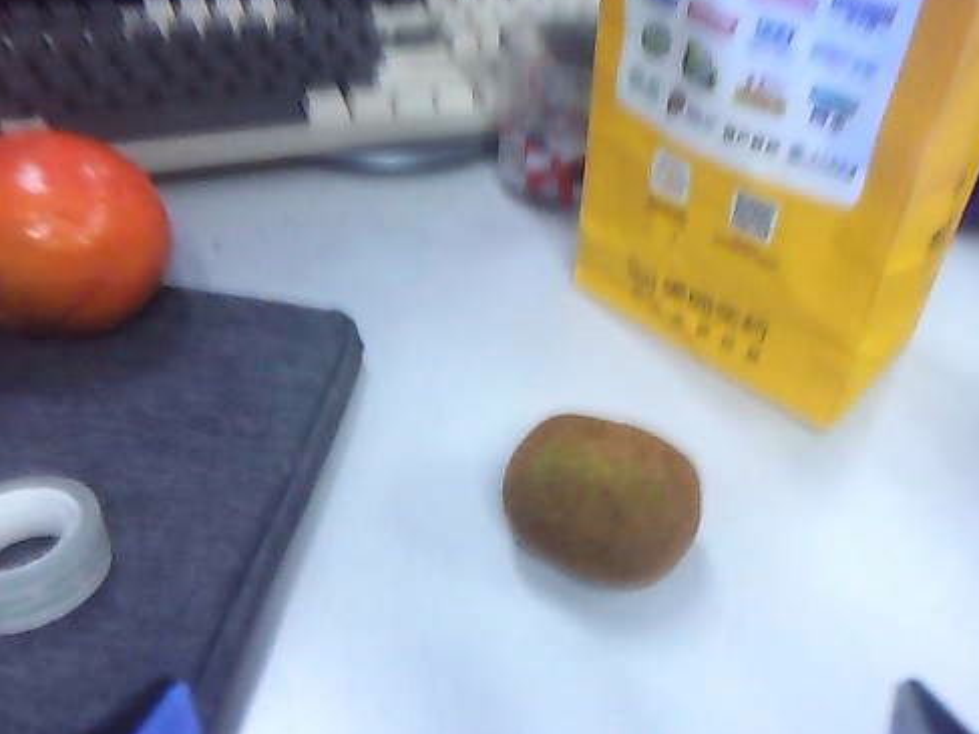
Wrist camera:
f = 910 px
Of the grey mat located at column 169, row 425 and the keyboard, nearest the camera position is the grey mat.
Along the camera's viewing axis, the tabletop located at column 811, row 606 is 332 millimeters out.
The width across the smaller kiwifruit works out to 69 millimeters.
